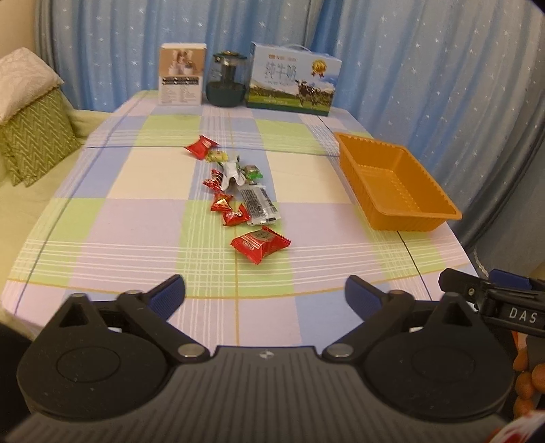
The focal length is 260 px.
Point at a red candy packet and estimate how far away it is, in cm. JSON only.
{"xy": [231, 219], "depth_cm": 36.2}
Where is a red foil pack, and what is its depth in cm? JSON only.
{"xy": [256, 245], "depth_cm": 31.5}
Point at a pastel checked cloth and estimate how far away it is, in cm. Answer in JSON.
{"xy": [129, 220], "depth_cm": 34.6}
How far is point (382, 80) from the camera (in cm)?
83.4
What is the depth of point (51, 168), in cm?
87.0
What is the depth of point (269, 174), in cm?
48.6
